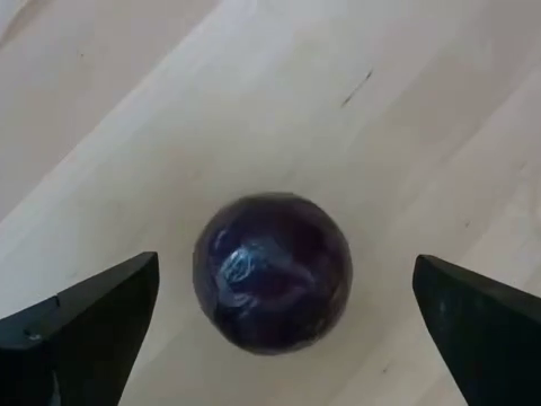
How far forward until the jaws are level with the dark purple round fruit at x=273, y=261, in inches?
0.8
